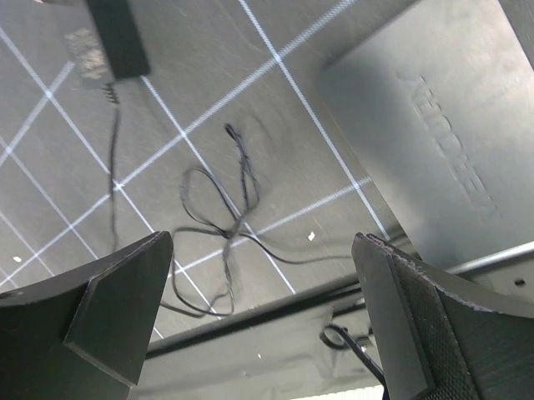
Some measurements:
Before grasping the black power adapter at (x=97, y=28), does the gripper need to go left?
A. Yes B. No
A
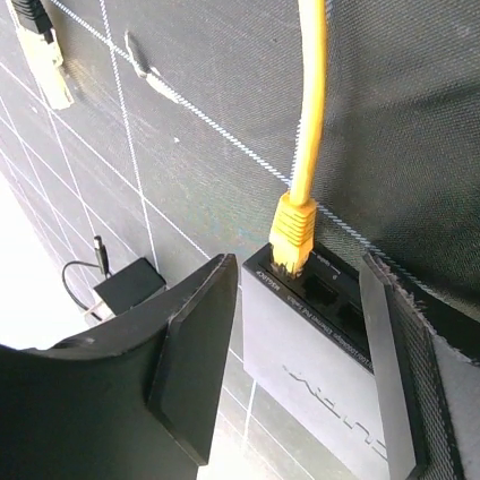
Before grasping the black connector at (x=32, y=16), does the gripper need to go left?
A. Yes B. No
A
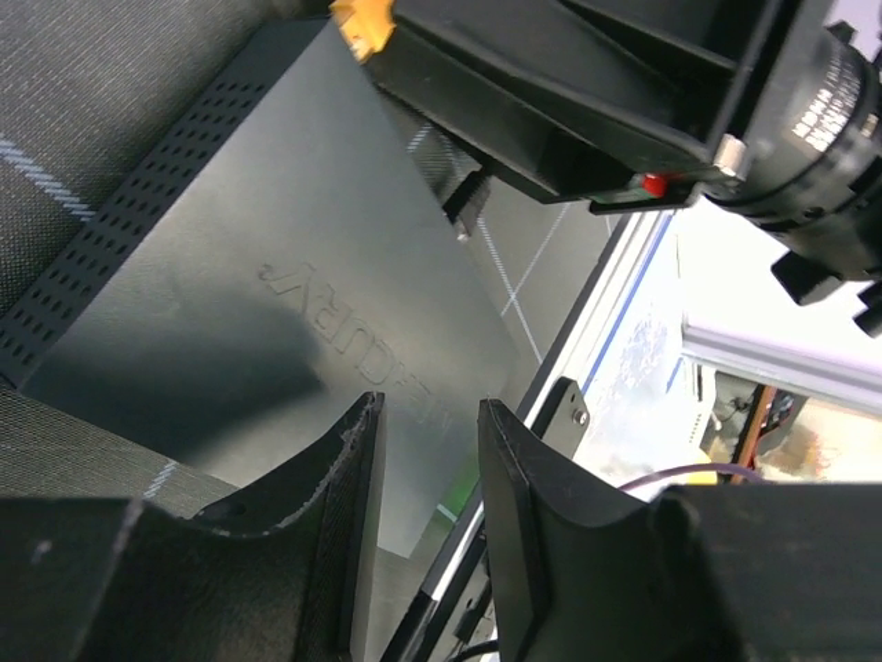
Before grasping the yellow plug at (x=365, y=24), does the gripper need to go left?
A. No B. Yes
B
